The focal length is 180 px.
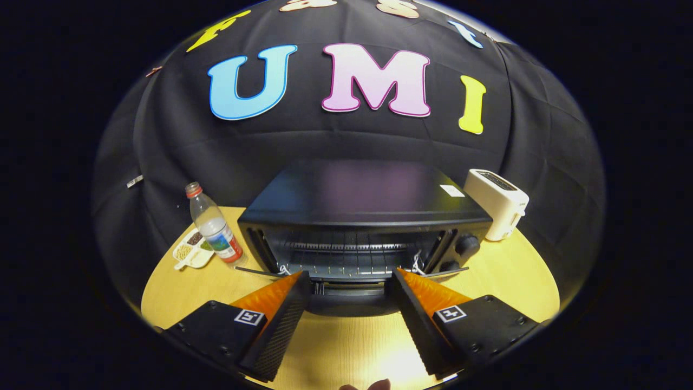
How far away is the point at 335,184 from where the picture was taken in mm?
251

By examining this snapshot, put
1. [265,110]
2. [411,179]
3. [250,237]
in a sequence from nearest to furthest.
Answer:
[250,237] → [411,179] → [265,110]

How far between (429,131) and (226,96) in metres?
0.715

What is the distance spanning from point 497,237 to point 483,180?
0.646 feet

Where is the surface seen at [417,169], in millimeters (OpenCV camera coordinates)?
(129, -74, 328)

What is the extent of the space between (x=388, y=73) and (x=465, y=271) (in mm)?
678

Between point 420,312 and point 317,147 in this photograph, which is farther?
point 317,147

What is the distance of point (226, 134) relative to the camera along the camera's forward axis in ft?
1.453

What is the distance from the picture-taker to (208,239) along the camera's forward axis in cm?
23.3

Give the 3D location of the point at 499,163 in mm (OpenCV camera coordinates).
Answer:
(766, -227, 659)

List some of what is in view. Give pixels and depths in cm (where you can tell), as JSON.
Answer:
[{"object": "white pop-up toaster", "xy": [497, 203], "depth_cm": 36.1}, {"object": "wire rack", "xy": [346, 252]}, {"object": "clear water bottle", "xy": [213, 225]}, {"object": "black toaster oven", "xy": [363, 201], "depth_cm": 21.3}, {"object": "round wooden table", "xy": [504, 281]}]

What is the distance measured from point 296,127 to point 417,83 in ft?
1.452

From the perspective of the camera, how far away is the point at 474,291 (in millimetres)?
254

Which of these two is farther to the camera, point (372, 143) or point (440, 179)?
point (372, 143)

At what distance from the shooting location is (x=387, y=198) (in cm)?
22.0

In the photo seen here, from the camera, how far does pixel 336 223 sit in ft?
0.572

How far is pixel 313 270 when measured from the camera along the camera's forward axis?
0.297 meters

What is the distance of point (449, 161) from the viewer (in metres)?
0.611
